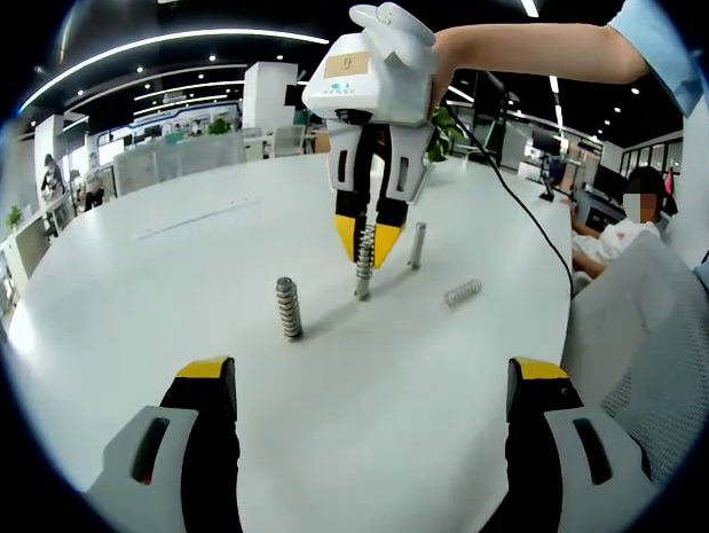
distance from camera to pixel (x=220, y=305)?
Roughly 21.9 cm.
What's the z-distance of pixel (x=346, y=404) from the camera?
Roughly 14.8 cm.
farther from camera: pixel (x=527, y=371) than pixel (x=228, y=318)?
No.
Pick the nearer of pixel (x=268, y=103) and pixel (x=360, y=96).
Pixel (x=360, y=96).
